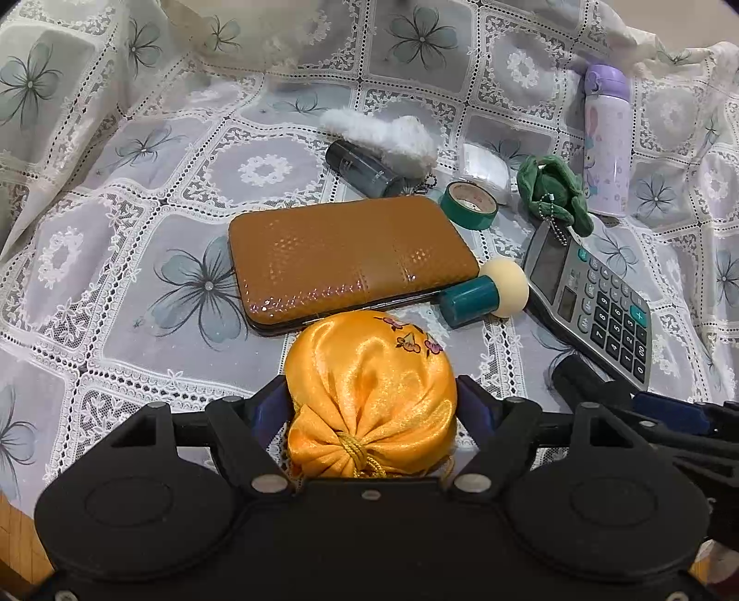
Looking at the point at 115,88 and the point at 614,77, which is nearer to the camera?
the point at 115,88

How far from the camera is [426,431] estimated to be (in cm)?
10.7

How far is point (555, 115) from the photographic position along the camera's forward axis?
1.044ft

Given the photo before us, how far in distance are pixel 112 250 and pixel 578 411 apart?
0.247 m

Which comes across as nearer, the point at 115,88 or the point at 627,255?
the point at 115,88

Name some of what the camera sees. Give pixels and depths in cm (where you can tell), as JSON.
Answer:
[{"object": "yellow satin pouch", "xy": [370, 384], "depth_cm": 11.5}, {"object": "lace-covered tabletop", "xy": [139, 259]}, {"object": "brown case", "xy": [347, 254], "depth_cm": 19.0}]

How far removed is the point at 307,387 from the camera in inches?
4.52

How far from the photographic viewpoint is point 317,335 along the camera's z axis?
0.127 m

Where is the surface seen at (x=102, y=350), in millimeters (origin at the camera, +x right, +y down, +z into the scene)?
(-141, 26, 138)

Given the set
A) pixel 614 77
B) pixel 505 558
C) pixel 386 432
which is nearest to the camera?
pixel 505 558

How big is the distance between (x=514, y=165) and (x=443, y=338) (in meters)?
0.277

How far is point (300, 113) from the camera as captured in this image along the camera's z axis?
32.0cm

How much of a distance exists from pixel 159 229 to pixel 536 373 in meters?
0.252

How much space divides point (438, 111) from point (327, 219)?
0.239 metres

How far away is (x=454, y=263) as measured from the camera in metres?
0.207

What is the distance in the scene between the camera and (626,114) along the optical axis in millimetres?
272

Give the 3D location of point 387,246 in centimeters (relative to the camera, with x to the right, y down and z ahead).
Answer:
(0.9, -3.2, 20.1)

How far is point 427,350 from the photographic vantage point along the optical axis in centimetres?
12.7
